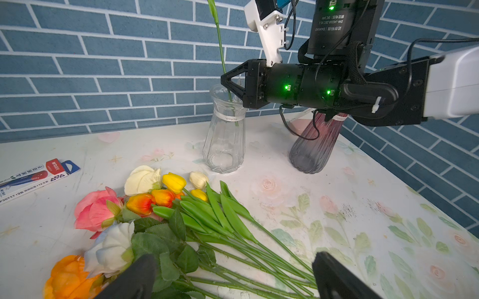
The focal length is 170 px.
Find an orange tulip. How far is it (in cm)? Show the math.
Location: (138, 204)
Edge pixels: (129, 198), (151, 207)
Apparent size = sqrt((151 - 129)^2 + (207 - 198)^2) = 24 px
True size: about 4.1 cm
Distance from the camera = focal length * true size / apparent size = 170 * 4.1 / 24 = 29.0 cm
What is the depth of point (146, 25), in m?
0.386
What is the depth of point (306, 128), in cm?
44.5
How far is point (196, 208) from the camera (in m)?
0.303
